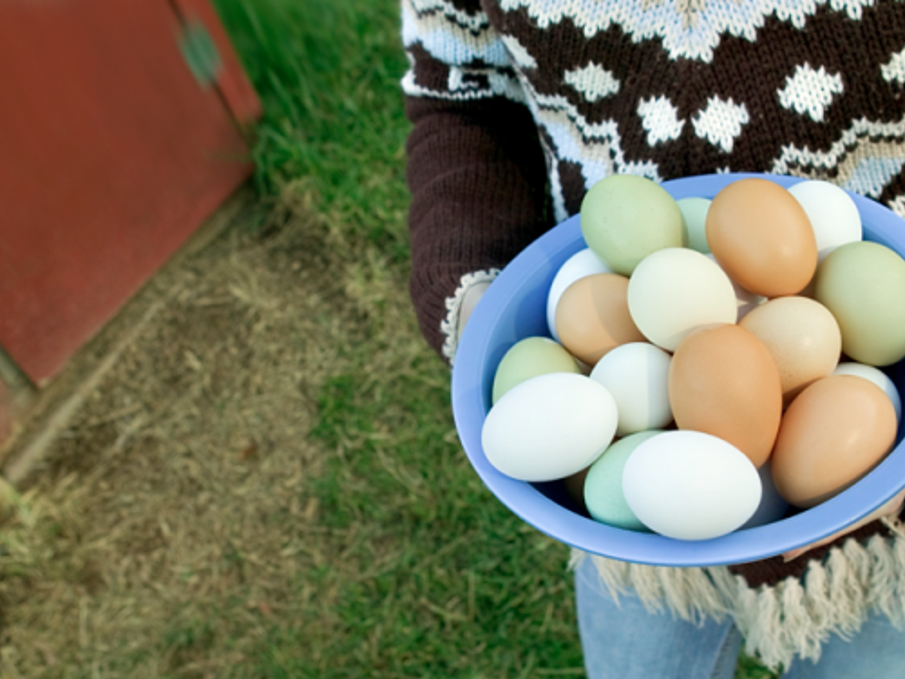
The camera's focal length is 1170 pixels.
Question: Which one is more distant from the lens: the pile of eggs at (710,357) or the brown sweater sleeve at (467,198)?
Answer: the brown sweater sleeve

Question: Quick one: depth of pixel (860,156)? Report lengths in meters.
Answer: Approximately 0.559 m.

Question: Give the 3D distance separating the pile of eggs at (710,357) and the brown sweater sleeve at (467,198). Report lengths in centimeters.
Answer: About 19.5 cm apart.

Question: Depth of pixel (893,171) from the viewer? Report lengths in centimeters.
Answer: Pixel (893,171) sits about 56.2 cm away.

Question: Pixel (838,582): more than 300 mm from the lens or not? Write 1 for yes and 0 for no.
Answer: 1

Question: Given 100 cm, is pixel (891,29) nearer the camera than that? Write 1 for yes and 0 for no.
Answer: 1

